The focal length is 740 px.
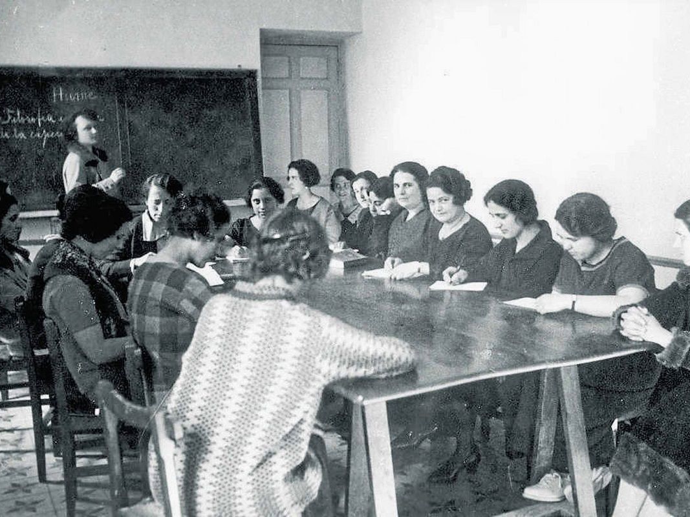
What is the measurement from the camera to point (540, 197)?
13.8ft

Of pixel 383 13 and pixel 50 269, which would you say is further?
pixel 383 13

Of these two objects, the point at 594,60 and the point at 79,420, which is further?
the point at 594,60

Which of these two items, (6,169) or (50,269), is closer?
(50,269)

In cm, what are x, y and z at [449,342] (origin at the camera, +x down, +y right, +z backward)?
(25, 31, -217)

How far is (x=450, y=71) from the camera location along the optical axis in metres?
5.01

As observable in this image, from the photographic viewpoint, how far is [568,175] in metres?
3.98

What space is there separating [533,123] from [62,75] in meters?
3.31

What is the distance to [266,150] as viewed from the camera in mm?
6193

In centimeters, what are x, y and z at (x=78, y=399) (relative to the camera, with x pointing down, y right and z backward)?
(49, -92, -258)

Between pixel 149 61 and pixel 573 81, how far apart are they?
3.16 meters

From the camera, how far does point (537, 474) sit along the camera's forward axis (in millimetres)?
2480

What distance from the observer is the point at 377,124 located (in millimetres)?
6038

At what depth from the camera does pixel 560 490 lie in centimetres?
243

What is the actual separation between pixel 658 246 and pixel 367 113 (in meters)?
3.22

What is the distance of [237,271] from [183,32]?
2617mm

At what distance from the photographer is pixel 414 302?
279cm

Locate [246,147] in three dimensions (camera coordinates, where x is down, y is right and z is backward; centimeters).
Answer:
(-89, -79, -600)

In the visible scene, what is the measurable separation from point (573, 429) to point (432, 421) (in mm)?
815

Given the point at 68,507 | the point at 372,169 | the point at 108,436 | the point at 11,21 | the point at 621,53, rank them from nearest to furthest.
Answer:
the point at 108,436, the point at 68,507, the point at 621,53, the point at 11,21, the point at 372,169

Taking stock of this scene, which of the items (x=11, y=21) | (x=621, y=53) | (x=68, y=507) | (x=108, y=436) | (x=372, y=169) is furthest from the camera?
(x=372, y=169)

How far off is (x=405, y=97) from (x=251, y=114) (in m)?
1.26

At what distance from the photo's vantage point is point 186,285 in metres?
2.19
